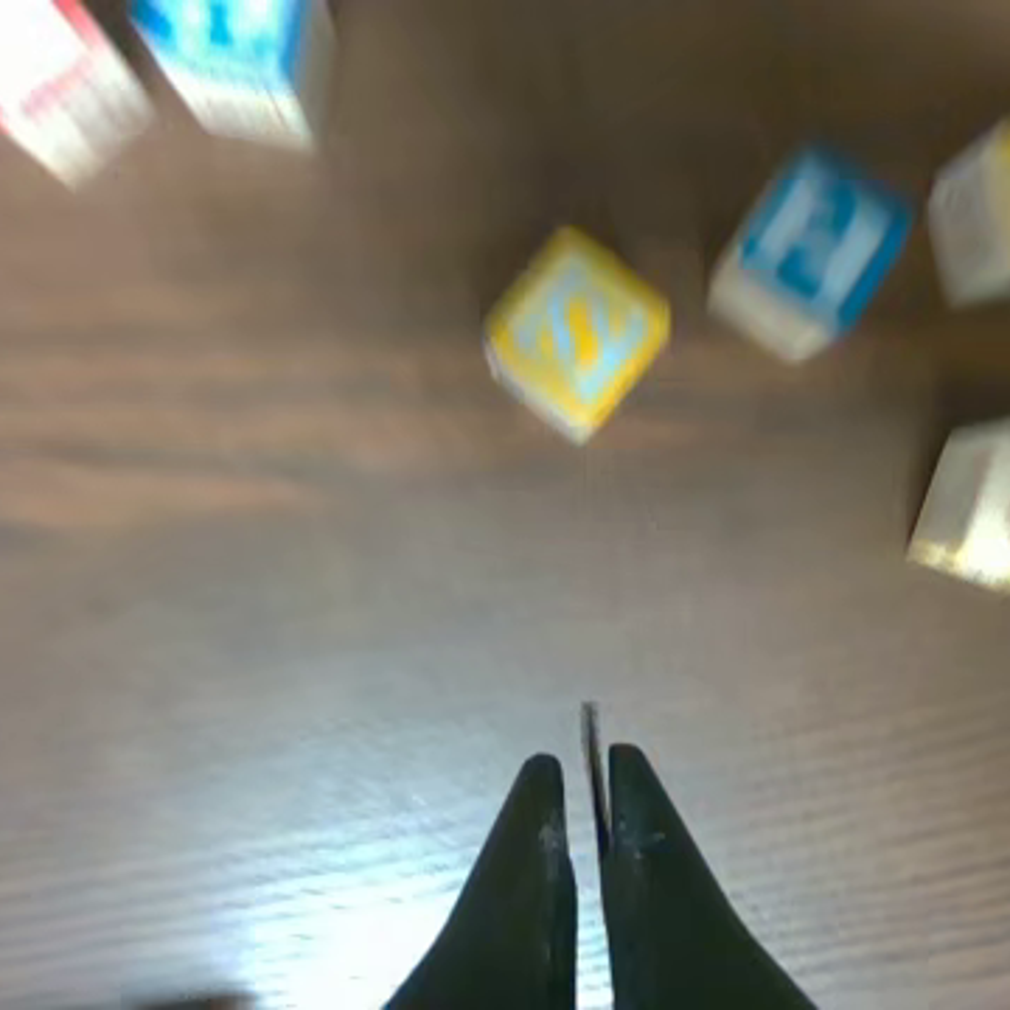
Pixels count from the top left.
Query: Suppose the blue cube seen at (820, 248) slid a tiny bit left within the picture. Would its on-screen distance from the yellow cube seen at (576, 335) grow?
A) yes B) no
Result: B
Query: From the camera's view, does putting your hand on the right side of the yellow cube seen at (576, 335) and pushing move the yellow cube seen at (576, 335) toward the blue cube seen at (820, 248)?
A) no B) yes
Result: A
